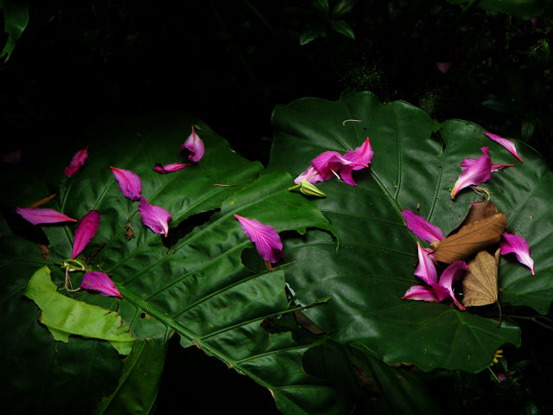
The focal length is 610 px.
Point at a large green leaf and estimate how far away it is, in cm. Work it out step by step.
Position in the image: (389, 240)
Opposite edges: (311, 100), (492, 354)
Size in pixels = √((492 - 311)² + (354 - 100)²) = 312 px
Real size ≈ 27.0 cm
Distance from the camera = focal length · real size / size in pixels = 610 · 27.0 / 312 = 52.8 cm
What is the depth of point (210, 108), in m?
0.719
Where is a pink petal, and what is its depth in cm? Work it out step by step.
Position in the image: (43, 215)
Opposite edges: (15, 210), (76, 220)
Size in pixels = √((76 - 15)² + (220 - 210)²) = 62 px
Real size ≈ 5.1 cm
Distance from the camera = focal length · real size / size in pixels = 610 · 5.1 / 62 = 50.2 cm
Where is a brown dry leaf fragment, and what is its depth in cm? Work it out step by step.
Position in the image: (471, 239)
Opposite edges: (435, 258), (506, 220)
Size in pixels = √((506 - 435)² + (258 - 220)²) = 81 px
Real size ≈ 6.7 cm
Distance from the camera = focal length · real size / size in pixels = 610 · 6.7 / 81 = 50.5 cm
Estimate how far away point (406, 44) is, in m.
0.688
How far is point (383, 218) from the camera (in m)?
0.536
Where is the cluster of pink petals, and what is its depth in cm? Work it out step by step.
Position in the image: (338, 164)
Opposite edges: (294, 180), (372, 153)
Size in pixels = √((372 - 294)² + (180 - 153)²) = 83 px
Real size ≈ 7.4 cm
Distance from the camera = focal length · real size / size in pixels = 610 · 7.4 / 83 = 54.4 cm
